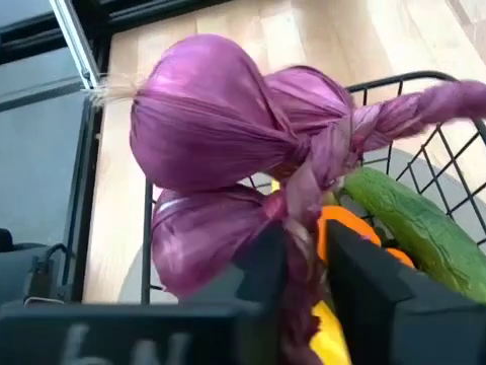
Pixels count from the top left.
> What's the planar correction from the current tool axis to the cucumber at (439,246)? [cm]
right by 9.6 centimetres and down by 5.7 centimetres
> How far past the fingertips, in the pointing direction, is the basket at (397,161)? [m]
~0.231 metres
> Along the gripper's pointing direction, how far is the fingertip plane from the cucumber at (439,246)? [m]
~0.084 metres
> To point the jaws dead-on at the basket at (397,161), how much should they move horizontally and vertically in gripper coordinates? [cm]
right by 11.8 centimetres and down by 4.5 centimetres
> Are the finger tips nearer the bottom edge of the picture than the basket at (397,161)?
yes
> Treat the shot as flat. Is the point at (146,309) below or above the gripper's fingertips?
below
